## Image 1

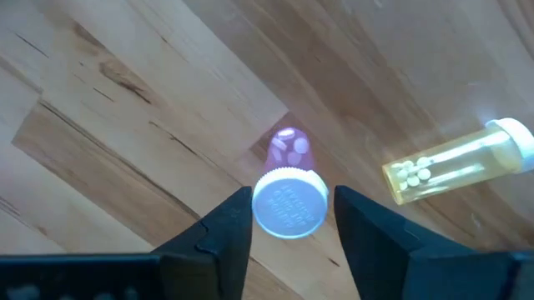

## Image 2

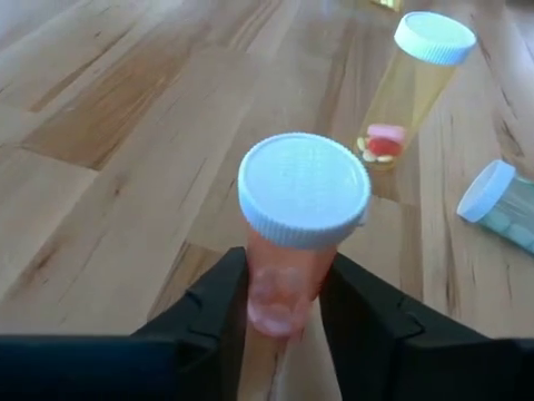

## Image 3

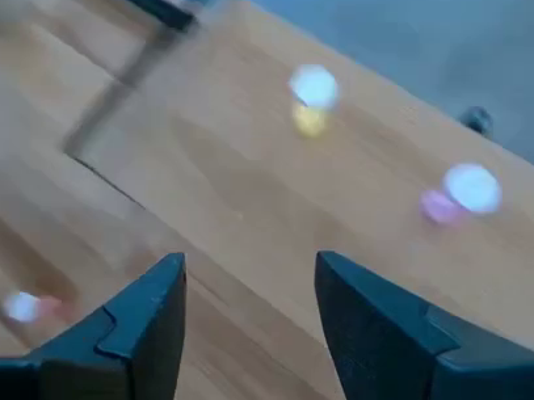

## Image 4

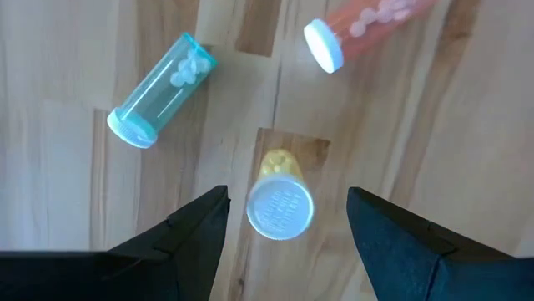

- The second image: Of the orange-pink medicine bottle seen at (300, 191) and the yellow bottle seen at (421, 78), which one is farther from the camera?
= yellow bottle
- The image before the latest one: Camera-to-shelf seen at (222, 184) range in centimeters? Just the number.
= 33.6
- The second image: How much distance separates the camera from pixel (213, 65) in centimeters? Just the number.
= 20.5
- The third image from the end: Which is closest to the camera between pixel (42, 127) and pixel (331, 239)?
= pixel (331, 239)
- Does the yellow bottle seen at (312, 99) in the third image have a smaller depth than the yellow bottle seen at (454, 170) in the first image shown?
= No
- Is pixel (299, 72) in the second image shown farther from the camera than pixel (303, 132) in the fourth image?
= Yes
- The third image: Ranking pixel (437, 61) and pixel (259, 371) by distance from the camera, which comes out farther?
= pixel (437, 61)
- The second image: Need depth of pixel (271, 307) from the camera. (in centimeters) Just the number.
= 9.8
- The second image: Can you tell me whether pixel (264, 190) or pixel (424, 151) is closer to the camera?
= pixel (264, 190)
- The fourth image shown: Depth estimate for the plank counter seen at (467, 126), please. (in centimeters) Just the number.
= 15.3
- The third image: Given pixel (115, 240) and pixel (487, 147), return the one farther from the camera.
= pixel (115, 240)
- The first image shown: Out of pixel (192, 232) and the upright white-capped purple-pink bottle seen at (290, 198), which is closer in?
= pixel (192, 232)
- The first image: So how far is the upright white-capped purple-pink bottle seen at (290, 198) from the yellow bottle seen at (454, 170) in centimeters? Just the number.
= 10.0
